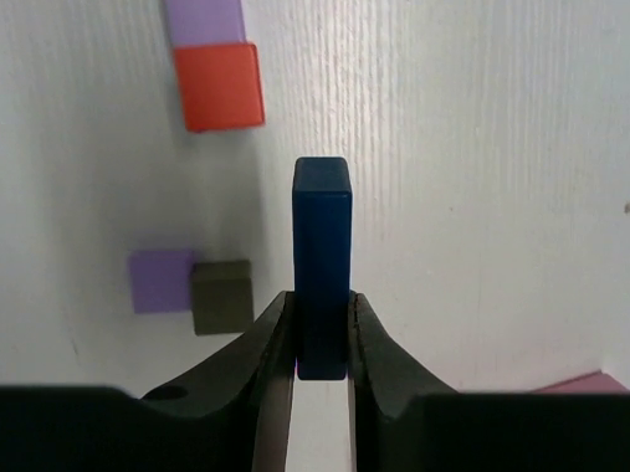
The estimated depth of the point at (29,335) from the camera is 25.9 cm.
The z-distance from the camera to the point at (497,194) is 26.8 cm.
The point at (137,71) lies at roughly 23.1 cm from the camera.
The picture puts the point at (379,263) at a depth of 27.1 cm.
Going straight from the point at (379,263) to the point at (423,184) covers 5.0 cm.
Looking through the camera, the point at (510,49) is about 24.7 cm away.
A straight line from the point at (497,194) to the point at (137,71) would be 19.5 cm long.
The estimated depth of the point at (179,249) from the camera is 25.5 cm.
